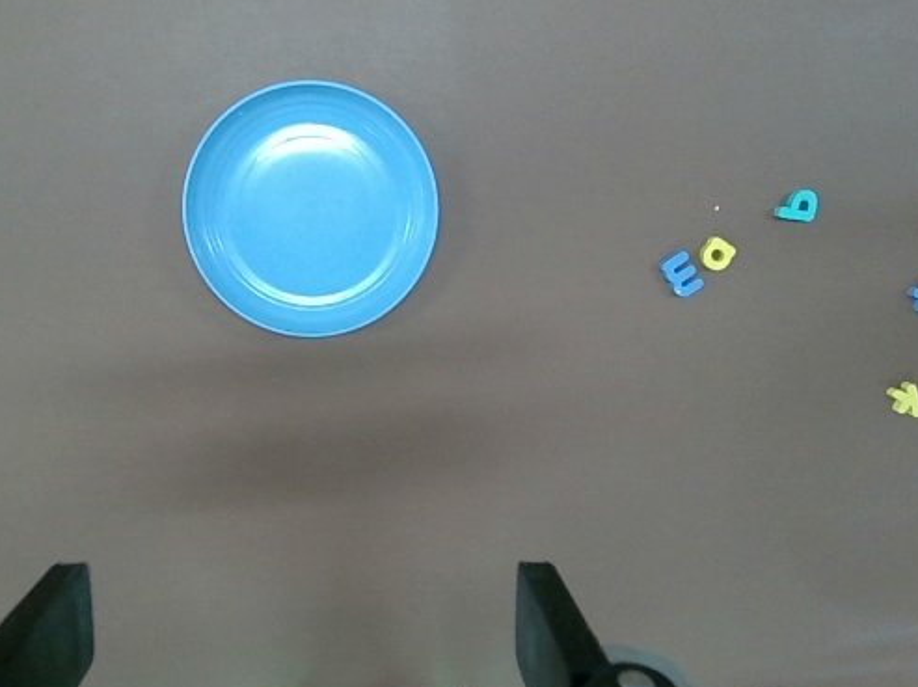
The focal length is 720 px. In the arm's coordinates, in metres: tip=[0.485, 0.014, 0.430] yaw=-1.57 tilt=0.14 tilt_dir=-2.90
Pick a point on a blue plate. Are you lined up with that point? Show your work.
Blue plate: at (311, 190)
Spot straight below the gripper: (321, 267)
Gap right in the picture ≈ -0.005 m
Gap up in the picture ≈ 0.061 m
Picture right, in the arm's axes = (cos(yaw), sin(yaw)) = (cos(-1.57), sin(-1.57)) = (0.001, -1.000)
Picture up, in the arm's axes = (-sin(yaw), cos(yaw)) = (1.000, 0.001)
Move = gap right × picture right + gap up × picture up = -0.005 × (0.001, -1.000) + 0.061 × (1.000, 0.001) = (0.061, 0.005) m
New position = tip + move = (0.485, 0.014) + (0.061, 0.005) = (0.546, 0.019) m
Length of the move = √(0.061² + 0.005²) = 0.061 m
Lined up (within 0.02 m)? 0.061 ≥ 0.02, so no
